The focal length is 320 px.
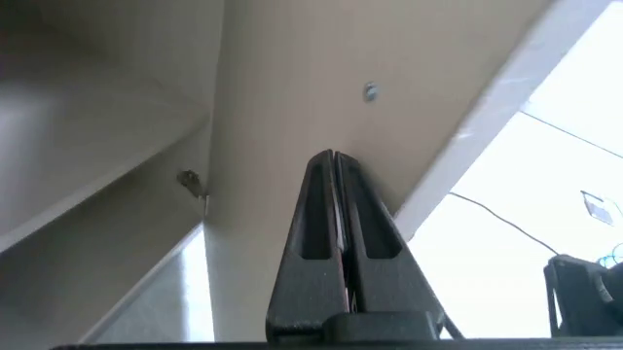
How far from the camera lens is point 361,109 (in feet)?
0.369

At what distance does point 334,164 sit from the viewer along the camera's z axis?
11.0cm

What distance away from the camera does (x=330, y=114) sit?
13.3 centimetres

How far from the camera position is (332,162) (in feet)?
0.363

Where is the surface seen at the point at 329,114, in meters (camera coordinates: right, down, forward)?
(0.008, -0.028, 0.134)

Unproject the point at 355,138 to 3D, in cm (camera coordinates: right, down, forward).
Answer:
(1.7, -1.5, 11.7)

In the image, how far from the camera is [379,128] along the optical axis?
105mm

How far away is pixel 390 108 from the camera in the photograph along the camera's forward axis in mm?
101

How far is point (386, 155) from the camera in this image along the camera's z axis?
104 mm

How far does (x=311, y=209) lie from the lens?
0.091m

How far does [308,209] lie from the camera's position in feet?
0.299

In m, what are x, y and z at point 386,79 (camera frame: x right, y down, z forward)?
(0.024, -0.032, 0.101)
